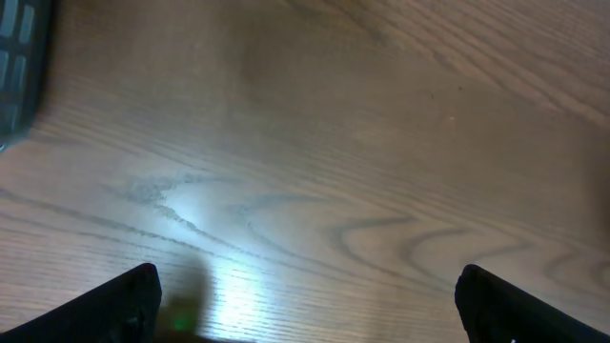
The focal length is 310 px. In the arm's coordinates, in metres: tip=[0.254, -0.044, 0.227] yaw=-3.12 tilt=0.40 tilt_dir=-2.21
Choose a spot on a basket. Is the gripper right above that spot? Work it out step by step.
Basket: pixel (19, 66)
Spot straight below the gripper: (249, 171)
Offset right in the image ≈ -0.170 m
Offset up in the image ≈ 0.091 m
Image right, in the arm's axes = (cos(yaw), sin(yaw)) = (cos(-3.12), sin(-3.12)) = (-1.000, -0.022)
Image up, in the arm's axes = (-sin(yaw), cos(yaw)) = (0.022, -1.000)
Move = offset right × image right + offset up × image up = -0.170 × (-1.000, -0.022) + 0.091 × (0.022, -1.000) = (0.172, -0.087) m
New position = tip + move = (0.254, -0.044) + (0.172, -0.087) = (0.426, -0.131) m
Length of the move = √(0.172² + (-0.087)²) = 0.193 m
Lined up (within 0.02 m)? 0.193 ≥ 0.02, so no
